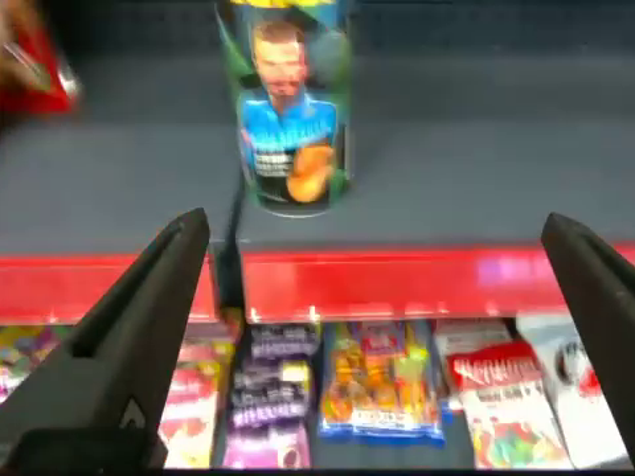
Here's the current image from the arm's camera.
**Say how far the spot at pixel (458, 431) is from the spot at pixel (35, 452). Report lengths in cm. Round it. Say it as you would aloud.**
fifty-nine centimetres

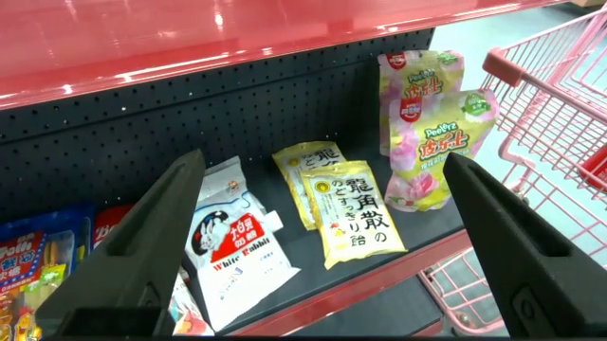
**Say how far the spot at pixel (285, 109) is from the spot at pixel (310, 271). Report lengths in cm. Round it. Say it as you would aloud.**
twenty-nine centimetres

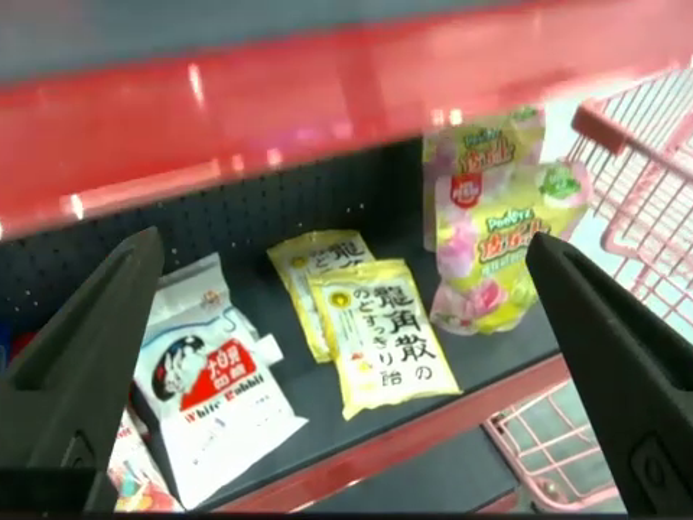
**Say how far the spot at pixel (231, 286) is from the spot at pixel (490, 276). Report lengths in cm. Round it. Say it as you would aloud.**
thirty-two centimetres

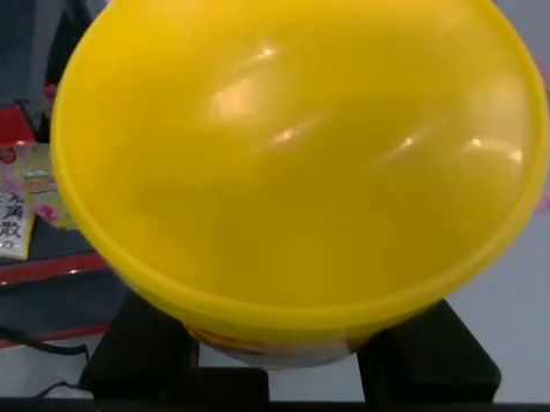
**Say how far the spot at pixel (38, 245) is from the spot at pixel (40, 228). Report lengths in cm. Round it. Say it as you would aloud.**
four centimetres

